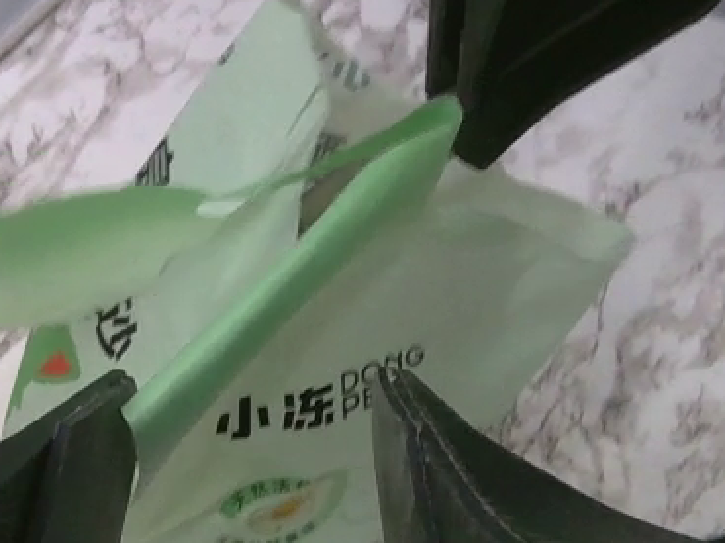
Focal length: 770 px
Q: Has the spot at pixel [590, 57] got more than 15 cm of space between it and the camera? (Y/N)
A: Y
